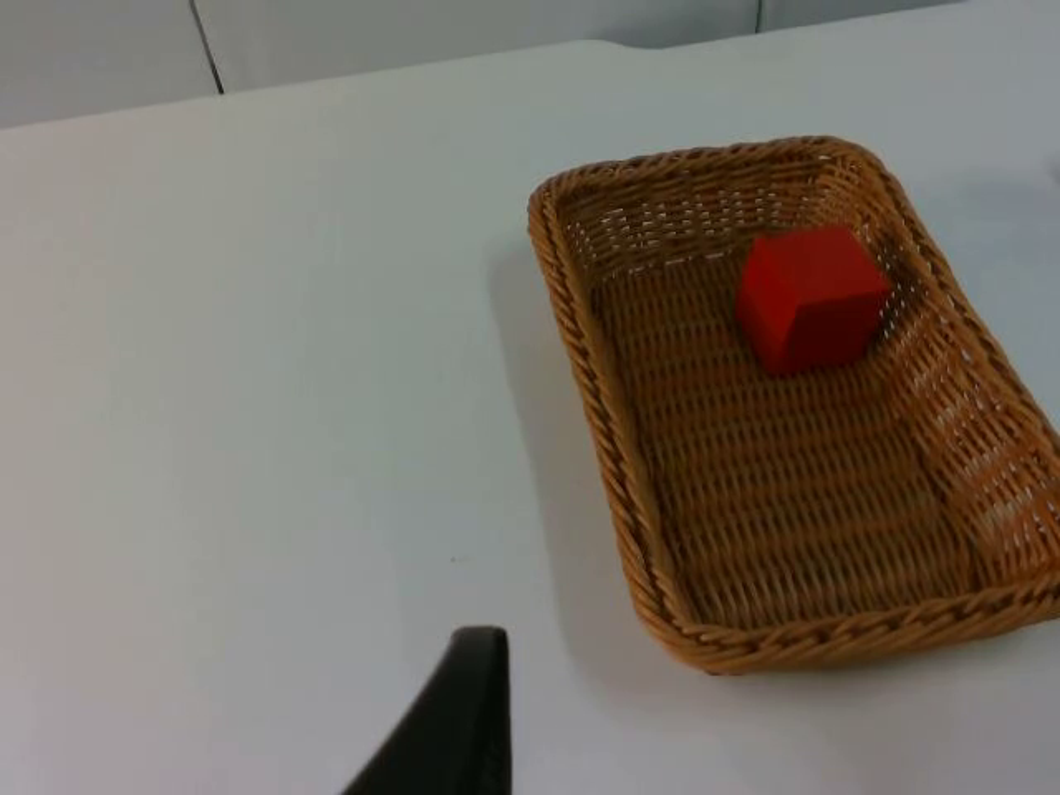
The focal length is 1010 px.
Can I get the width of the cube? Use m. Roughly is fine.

0.08 meters

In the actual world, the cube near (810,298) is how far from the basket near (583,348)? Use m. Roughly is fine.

0.11 meters

